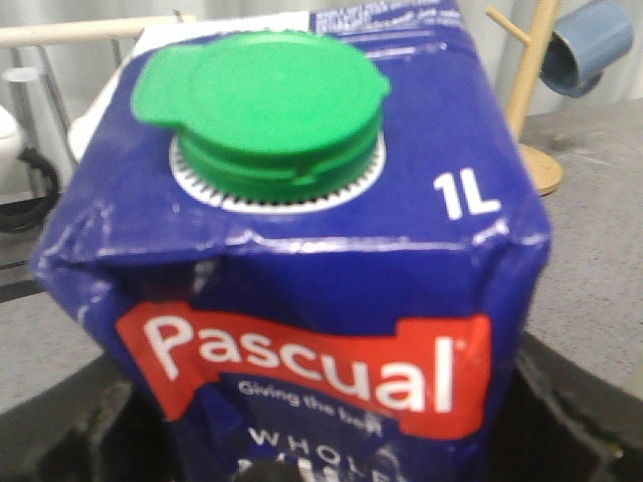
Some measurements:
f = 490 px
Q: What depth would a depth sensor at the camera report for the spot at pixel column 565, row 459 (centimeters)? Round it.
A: 7 centimetres
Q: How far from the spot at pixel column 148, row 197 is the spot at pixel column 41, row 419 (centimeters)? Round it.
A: 3 centimetres
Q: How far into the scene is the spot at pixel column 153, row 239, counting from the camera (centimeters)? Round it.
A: 6 centimetres
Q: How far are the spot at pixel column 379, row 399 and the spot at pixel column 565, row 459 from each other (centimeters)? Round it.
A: 3 centimetres
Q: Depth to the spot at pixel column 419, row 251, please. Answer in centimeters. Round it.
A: 6 centimetres
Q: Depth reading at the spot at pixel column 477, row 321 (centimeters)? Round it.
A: 6 centimetres
